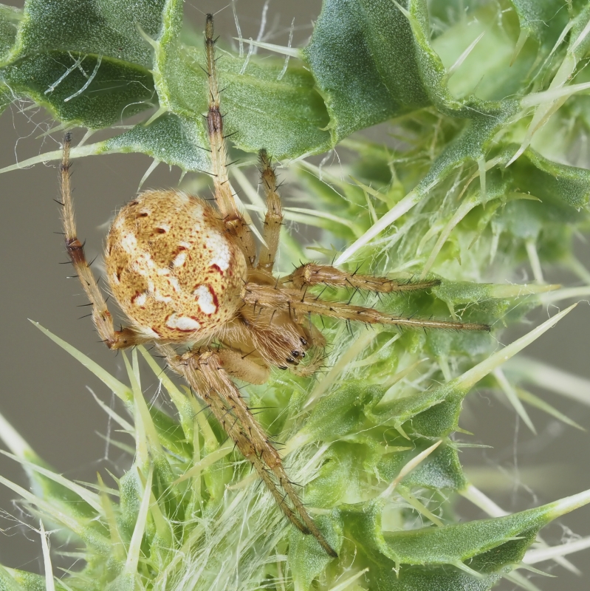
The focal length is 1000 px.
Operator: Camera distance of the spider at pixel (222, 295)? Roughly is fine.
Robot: 4 cm from the camera.
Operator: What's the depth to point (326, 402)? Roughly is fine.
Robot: 3 cm, roughly.
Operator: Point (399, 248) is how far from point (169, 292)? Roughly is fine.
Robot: That's roughly 1 cm.
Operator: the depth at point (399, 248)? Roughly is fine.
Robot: Approximately 4 cm.
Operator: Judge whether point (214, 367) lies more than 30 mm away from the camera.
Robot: yes
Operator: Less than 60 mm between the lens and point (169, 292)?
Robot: yes
